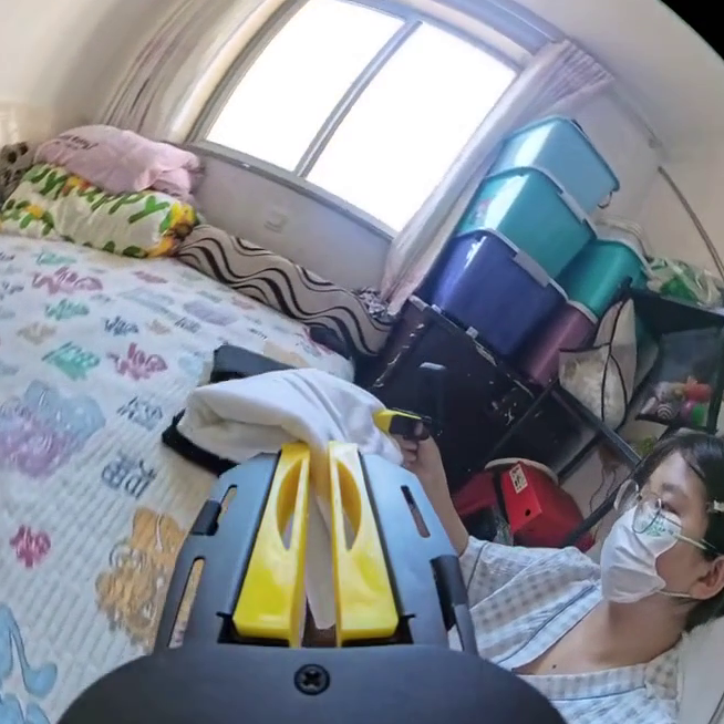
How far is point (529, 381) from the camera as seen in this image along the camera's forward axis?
4.060 ft

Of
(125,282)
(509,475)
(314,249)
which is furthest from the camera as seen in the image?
(314,249)

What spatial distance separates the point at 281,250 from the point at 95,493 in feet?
5.40

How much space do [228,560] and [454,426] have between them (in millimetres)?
1293

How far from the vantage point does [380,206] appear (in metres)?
1.81

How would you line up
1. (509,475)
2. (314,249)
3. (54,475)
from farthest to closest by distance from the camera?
(314,249) → (509,475) → (54,475)

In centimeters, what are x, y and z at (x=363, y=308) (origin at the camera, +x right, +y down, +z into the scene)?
(1.1, -25.9, 150.8)

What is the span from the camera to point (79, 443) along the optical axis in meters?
0.33

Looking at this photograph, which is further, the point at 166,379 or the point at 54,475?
the point at 166,379

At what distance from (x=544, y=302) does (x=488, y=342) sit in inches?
11.32

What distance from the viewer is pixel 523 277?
1133 millimetres

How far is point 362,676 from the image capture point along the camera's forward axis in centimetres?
3.5

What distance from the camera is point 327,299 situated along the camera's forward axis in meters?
1.48

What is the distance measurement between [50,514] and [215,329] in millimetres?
748

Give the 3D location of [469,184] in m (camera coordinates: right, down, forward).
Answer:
(0.559, -0.922, 1.449)

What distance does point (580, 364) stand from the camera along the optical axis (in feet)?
3.34

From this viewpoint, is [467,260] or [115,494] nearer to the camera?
[115,494]

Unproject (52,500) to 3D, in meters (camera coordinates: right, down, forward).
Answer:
(-0.396, 0.154, 0.238)

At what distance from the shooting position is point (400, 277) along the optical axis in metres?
1.62

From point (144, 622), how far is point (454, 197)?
6.095 ft

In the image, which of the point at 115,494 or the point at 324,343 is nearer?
the point at 115,494

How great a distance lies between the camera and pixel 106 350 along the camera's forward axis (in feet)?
1.76

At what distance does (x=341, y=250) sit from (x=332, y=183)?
481 mm
